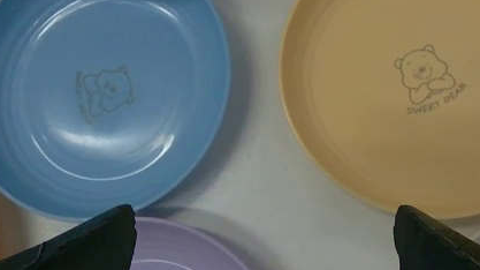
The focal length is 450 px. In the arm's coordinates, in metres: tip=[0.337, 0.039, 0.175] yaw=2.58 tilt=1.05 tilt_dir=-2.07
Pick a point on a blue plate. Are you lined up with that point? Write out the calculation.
Blue plate: at (97, 77)
Spot straight below the gripper: (300, 226)
Gap right in the picture ≈ -0.151 m
Gap up in the picture ≈ 0.108 m
Picture right, in the arm's axes = (cos(yaw), sin(yaw)) = (cos(2.58), sin(2.58)) = (-0.846, 0.533)
Picture up, in the arm's axes = (-sin(yaw), cos(yaw)) = (-0.533, -0.846)
Move = gap right × picture right + gap up × picture up = -0.151 × (-0.846, 0.533) + 0.108 × (-0.533, -0.846) = (0.070, -0.172) m
New position = tip + move = (0.337, 0.039) + (0.070, -0.172) = (0.407, -0.133) m
Distance to move = √(0.070² + (-0.172)²) = 0.186 m
Lined up (within 0.02 m)? 0.186 ≥ 0.02, so no
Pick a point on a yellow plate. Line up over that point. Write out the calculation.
Yellow plate: at (436, 60)
Spot straight below the gripper: (300, 226)
Gap right in the picture ≈ 0.095 m
Gap up in the picture ≈ 0.114 m
Picture right, in the arm's axes = (cos(yaw), sin(yaw)) = (cos(2.58), sin(2.58)) = (-0.846, 0.533)
Picture up, in the arm's axes = (-sin(yaw), cos(yaw)) = (-0.533, -0.846)
Move = gap right × picture right + gap up × picture up = 0.095 × (-0.846, 0.533) + 0.114 × (-0.533, -0.846) = (-0.141, -0.046) m
New position = tip + move = (0.337, 0.039) + (-0.141, -0.046) = (0.196, -0.007) m
Distance to move = √((-0.141)² + (-0.046)²) = 0.148 m
Lined up already (within 0.02 m)? 0.148 ≥ 0.02, so no
